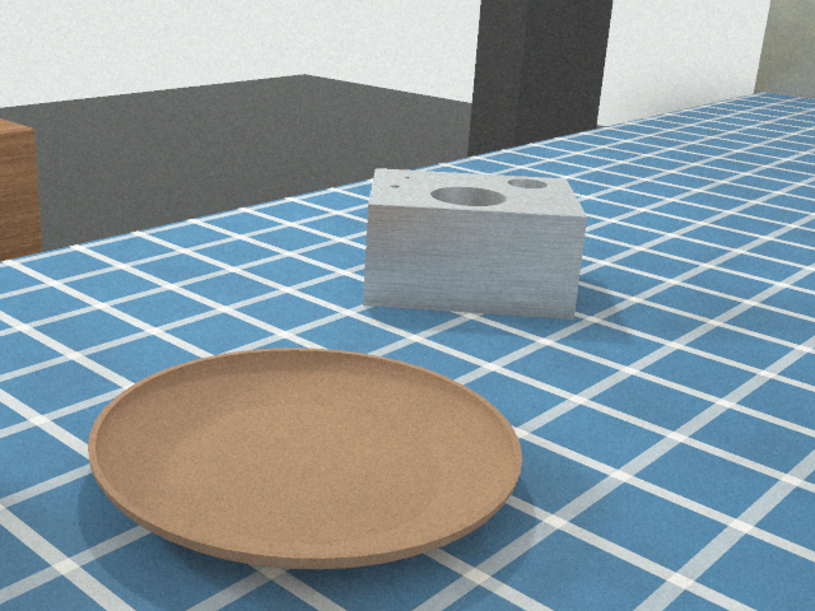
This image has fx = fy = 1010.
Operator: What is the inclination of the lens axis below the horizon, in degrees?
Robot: Around 21°.
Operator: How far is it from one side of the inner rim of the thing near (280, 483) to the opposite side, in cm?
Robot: Around 18.6 centimeters.
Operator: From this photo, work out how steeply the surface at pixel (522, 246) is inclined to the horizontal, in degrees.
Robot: Around 90°.
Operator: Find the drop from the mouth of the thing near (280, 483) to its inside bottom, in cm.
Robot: Around 1.7 centimeters.
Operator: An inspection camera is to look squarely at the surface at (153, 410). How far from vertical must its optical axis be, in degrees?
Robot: Around 25°.
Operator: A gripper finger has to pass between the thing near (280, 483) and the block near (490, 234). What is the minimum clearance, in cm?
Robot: Around 12.1 centimeters.
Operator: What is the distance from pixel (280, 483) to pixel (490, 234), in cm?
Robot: Around 26.0 centimeters.
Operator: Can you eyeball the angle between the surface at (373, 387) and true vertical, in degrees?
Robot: Around 68°.
